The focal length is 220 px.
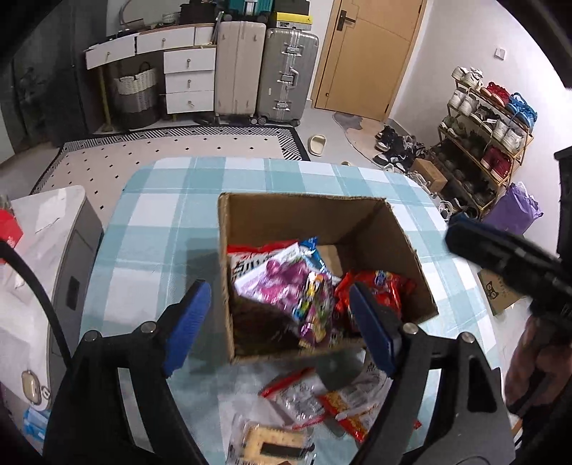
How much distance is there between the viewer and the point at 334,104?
244.6 cm

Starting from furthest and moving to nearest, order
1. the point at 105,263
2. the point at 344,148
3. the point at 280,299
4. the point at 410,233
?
1. the point at 344,148
2. the point at 410,233
3. the point at 105,263
4. the point at 280,299

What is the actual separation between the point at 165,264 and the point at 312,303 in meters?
0.26

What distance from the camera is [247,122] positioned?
1.76 metres

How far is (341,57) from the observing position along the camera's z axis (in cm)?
193.7

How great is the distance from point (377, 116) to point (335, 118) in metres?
0.87

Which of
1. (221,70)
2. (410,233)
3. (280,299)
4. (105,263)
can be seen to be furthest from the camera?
(221,70)

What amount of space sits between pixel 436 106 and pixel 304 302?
2961 millimetres

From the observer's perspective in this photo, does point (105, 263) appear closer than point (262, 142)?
Yes

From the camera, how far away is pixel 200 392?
217 mm

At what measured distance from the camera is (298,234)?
0.34m

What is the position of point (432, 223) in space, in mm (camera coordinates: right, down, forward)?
(438, -4, 526)

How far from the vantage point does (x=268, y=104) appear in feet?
5.42

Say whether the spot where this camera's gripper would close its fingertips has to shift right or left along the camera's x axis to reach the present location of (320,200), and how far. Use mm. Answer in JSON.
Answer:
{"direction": "right", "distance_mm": 56}

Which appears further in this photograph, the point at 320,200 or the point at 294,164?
the point at 294,164

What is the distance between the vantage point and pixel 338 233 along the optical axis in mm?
358

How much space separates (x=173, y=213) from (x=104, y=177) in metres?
1.29

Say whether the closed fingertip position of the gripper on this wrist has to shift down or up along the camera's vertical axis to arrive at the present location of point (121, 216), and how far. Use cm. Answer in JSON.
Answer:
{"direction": "up", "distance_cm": 5.1}

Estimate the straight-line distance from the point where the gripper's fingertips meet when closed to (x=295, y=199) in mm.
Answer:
177

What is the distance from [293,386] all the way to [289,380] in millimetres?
12

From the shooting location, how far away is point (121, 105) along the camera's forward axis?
54.01 inches

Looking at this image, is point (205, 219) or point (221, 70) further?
point (221, 70)

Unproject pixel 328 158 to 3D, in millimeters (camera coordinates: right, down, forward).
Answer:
(371, -511, 1644)

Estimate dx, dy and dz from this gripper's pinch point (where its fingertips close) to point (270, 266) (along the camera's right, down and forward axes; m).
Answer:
(-0.010, 0.007, 0.085)

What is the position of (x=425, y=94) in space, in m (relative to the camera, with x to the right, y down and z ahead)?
(1.873, -1.682, 2.027)

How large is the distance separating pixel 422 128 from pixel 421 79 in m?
0.73

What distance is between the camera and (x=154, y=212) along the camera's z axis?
1.267ft
